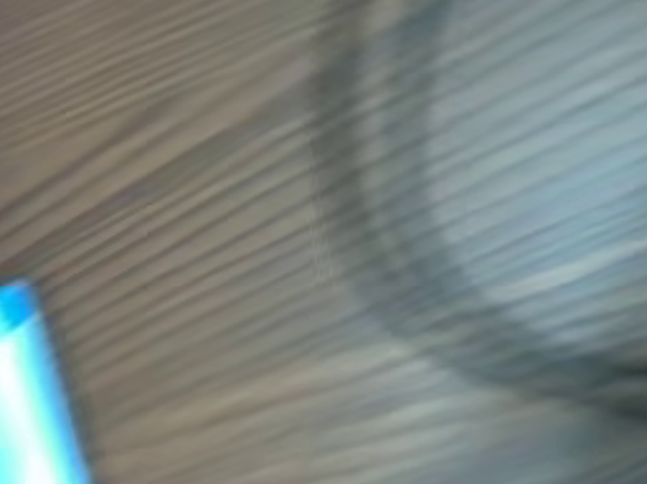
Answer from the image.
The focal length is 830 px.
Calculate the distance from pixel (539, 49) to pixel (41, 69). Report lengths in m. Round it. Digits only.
0.21
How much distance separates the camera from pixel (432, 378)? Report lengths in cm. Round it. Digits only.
31
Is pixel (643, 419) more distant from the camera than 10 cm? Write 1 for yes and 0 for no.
1
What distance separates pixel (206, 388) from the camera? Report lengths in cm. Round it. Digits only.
34
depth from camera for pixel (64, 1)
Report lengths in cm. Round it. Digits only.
37
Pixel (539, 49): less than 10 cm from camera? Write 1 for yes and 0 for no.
0
